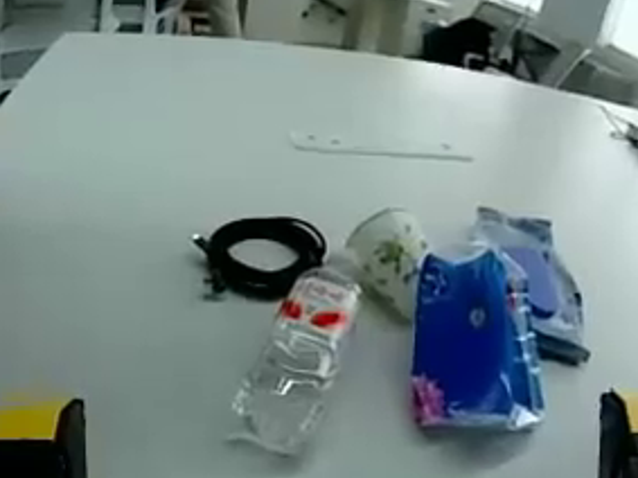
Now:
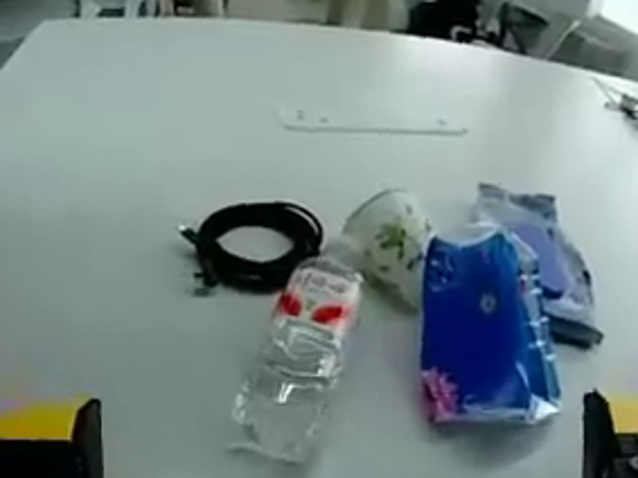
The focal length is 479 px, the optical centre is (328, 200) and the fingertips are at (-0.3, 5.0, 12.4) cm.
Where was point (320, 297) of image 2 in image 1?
[319, 303]
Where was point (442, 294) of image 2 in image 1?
[434, 306]
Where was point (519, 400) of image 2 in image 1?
[501, 407]
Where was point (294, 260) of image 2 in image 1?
[298, 270]
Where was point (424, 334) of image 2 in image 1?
[417, 344]
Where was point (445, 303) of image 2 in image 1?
[436, 314]
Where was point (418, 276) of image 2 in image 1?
[412, 289]
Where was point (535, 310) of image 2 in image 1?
[523, 326]
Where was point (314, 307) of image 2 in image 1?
[313, 312]
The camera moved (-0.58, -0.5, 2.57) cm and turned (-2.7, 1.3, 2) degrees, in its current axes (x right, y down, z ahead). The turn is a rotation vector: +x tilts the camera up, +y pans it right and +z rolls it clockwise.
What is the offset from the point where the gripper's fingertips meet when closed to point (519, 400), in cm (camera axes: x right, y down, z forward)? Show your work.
In image 1: (501, 407)
Lens distortion: large, but it has little effect on this depth
Corrected for the turn = (501, 407) rotated by (2.7, -1.3, -2) degrees = (492, 373)
Shift in x = 492 - 519 = -27 px
Pixels from centre = 492 - 328 = 164 px
Depth = (focal length * move right - pixels from centre * move ahead) / shift = (479 * (-0.58) - 164 * 2.57) / (-27) = (-277.82 - 421.48) / (-27) = -699.3 / (-27) = 25.9 cm
Right of the camera ~ 11.7 cm
Down from the camera ~ 12.2 cm
From the fingertips = (right, down, depth) - fingertips = (11.7, 12.2, 25.9) - (-0.3, 5.0, 12.4) = (12.0, 7.2, 13.5) cm
Between the fingers? no
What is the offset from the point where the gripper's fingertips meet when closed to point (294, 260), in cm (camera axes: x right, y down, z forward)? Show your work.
In image 1: (298, 270)
Lens distortion: too large to triangulate
Depth by eye ~ 37.9 cm
Right of the camera = (x - centre x) * depth / focal length = (294 - 328) * 37.9 / 479 = -2.7 cm
Down from the camera = (y - centre y) * depth / focal length = (260 - 200) * 37.9 / 479 = 4.7 cm
From the fingertips = (right, down, depth) - fingertips = (-2.7, 4.7, 37.9) - (-0.3, 5.0, 12.4) = (-2.4, -0.3, 25.5) cm
Between the fingers? no
